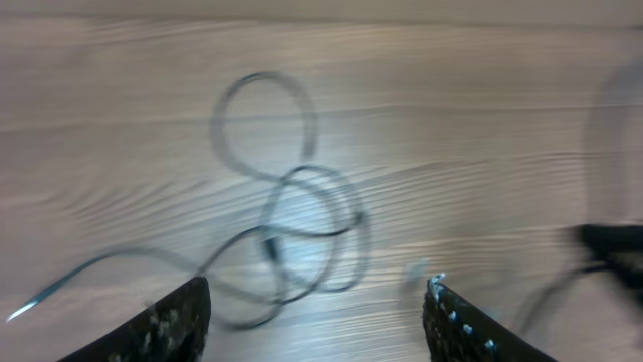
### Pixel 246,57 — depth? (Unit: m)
0.500

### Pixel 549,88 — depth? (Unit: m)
0.601

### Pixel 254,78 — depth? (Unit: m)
0.495

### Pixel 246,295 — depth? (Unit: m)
0.423

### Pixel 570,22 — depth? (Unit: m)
0.638

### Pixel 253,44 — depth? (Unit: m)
0.508

